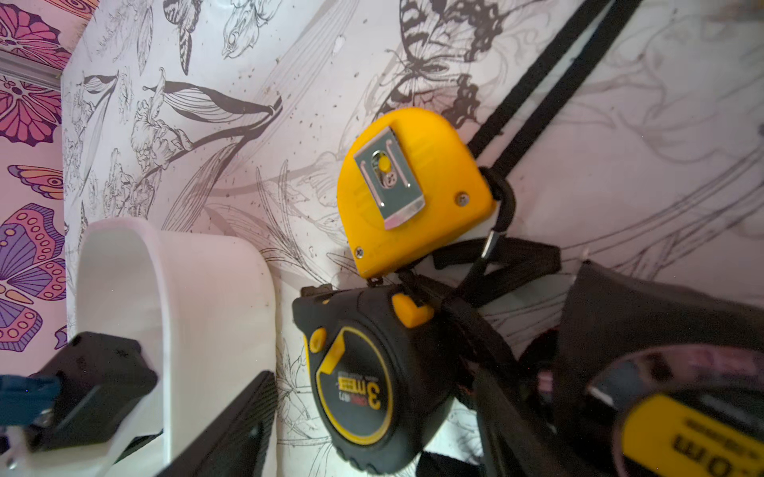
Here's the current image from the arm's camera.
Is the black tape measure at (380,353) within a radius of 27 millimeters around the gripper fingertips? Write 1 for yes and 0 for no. 1
